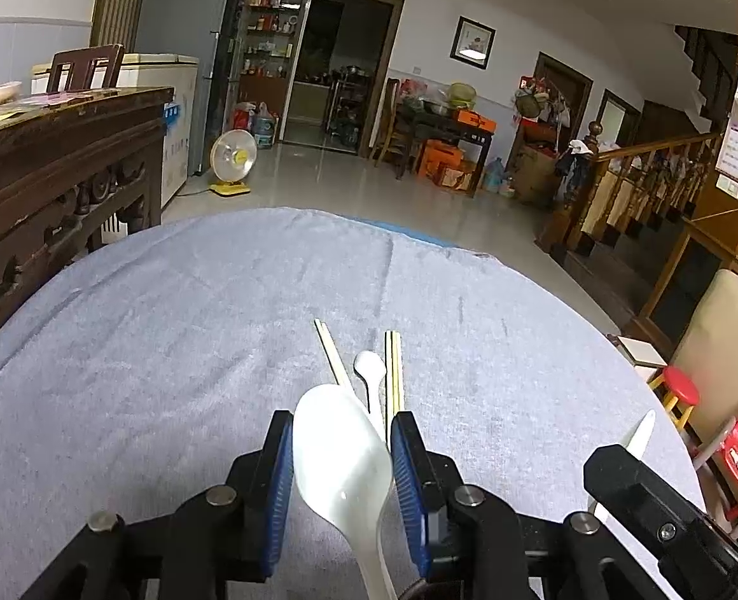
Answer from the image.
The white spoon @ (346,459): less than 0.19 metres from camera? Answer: Yes
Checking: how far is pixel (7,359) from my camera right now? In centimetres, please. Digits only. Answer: 25.0
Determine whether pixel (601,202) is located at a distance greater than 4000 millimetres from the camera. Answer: No
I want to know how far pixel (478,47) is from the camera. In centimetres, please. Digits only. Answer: 376.8
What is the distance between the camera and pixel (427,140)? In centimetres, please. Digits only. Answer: 398.5
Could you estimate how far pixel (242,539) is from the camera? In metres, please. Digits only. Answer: 0.066
